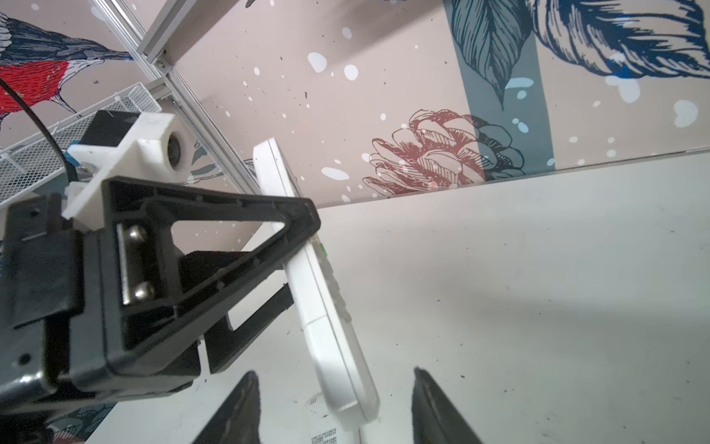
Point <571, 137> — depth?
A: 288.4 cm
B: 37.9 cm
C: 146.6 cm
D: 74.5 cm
B
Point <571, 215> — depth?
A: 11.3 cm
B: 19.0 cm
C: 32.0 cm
C
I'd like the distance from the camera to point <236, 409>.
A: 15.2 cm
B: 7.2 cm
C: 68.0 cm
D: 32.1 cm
B
